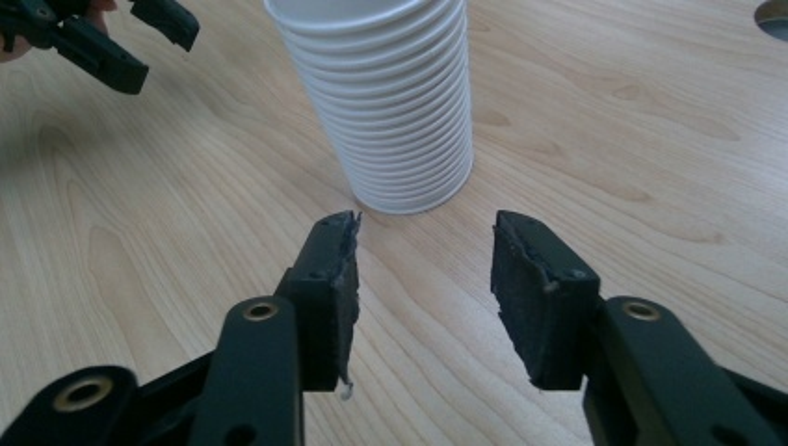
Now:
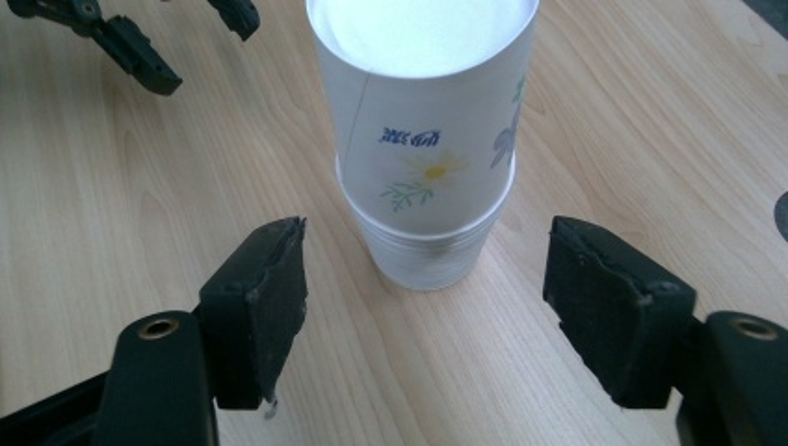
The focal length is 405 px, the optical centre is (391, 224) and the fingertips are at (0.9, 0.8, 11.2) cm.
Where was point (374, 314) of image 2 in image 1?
[376, 253]
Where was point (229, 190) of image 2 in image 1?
[185, 193]
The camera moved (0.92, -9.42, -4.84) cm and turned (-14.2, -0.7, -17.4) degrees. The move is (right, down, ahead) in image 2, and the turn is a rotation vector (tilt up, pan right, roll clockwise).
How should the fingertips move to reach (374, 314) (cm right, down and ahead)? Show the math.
In image 1: (376, 253)
Lens distortion: small
Without the rotation = (376, 253) rotated by (14.2, 0.7, 17.4) degrees = (388, 148)
Disparity in y = 148 - 314 = -166 px
Pixels from centre = 148 - 224 = -76 px
Depth = (focal length · move down - pixels from centre · move ahead) / disparity = (405 · (-9.42) - (-76) · (-4.84)) / (-166) = (-3815.1 - 367.84) / (-166) = -4182.94 / (-166) = 25.2 cm
Right of the camera = (x - centre x) · depth / focal length = (374 - 391) · 25.2 / 405 = -1.1 cm
Down from the camera = (y - centre y) · depth / focal length = (314 - 224) · 25.2 / 405 = 5.6 cm
From the fingertips = (right, down, depth) - fingertips = (-1.1, 5.6, 25.2) - (0.9, 0.8, 11.2) = (-2.0, 4.8, 14.0) cm
Between the fingers? no
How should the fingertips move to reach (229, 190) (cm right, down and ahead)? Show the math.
In image 1: (185, 193)
Lens distortion: small
Without the rotation = (185, 193) rotated by (14.2, 0.7, 17.4) degrees = (212, 25)
Disparity in y = 25 - 190 = -165 px
Pixels from centre = 25 - 224 = -199 px
Depth = (focal length · move down - pixels from centre · move ahead) / disparity = (405 · (-9.42) - (-199) · (-4.84)) / (-165) = (-3815.1 - 963.16) / (-165) = -4778.26 / (-165) = 29.0 cm
Right of the camera = (x - centre x) · depth / focal length = (229 - 391) · 29.0 / 405 = -11.6 cm
Down from the camera = (y - centre y) · depth / focal length = (190 - 224) · 29.0 / 405 = -2.4 cm
From the fingertips = (right, down, depth) - fingertips = (-11.6, -2.4, 29.0) - (0.9, 0.8, 11.2) = (-12.5, -3.2, 17.8) cm
Between the fingers? no
